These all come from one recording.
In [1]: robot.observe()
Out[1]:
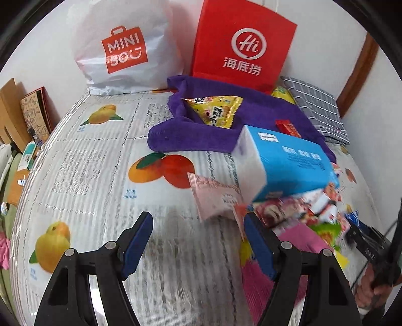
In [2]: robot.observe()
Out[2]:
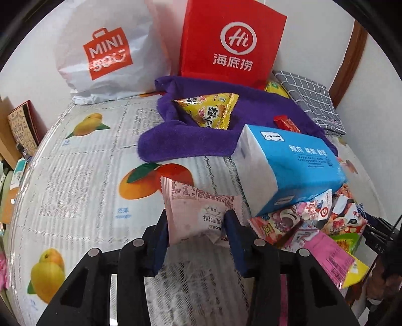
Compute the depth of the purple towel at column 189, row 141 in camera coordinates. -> 17.4cm
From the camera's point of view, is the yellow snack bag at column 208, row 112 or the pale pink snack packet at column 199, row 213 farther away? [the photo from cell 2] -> the yellow snack bag
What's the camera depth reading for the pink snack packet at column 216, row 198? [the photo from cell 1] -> 15.0cm
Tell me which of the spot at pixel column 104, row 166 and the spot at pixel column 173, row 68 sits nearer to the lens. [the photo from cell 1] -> the spot at pixel column 104, row 166
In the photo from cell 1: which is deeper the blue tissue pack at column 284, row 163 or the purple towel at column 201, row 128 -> the purple towel
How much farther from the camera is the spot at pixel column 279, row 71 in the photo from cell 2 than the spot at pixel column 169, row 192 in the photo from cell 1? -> 19.4cm
